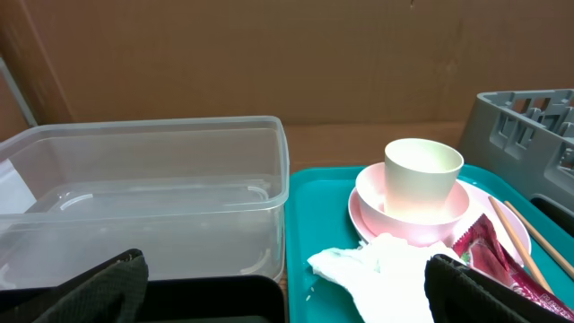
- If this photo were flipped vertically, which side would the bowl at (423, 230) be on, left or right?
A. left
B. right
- B.
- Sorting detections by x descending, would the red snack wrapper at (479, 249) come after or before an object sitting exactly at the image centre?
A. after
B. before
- B.
